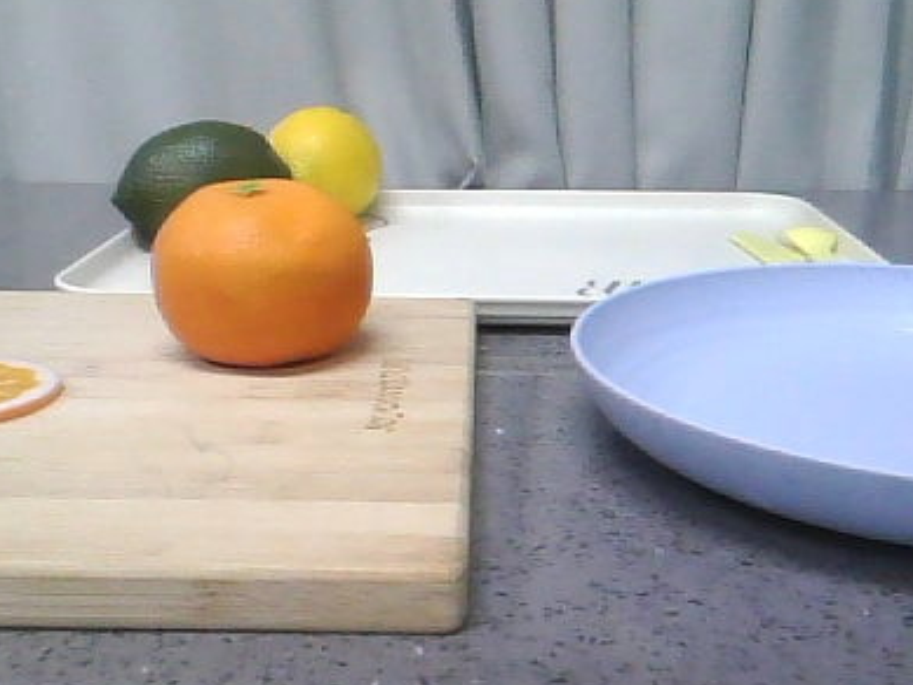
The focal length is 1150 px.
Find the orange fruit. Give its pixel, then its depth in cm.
(252, 273), 36.2 cm
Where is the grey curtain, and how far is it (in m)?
(468, 69), 0.801 m
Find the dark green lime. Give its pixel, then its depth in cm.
(177, 163), 58.4 cm
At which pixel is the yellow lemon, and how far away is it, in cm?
(325, 148), 63.8 cm
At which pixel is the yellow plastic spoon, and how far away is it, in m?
(813, 242), 0.601 m
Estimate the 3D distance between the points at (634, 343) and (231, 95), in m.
0.510
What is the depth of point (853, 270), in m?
0.460
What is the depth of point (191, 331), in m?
0.374
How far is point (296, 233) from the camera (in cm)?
36.9
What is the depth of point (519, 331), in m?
0.485
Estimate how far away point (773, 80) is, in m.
0.797
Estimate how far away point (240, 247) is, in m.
0.362
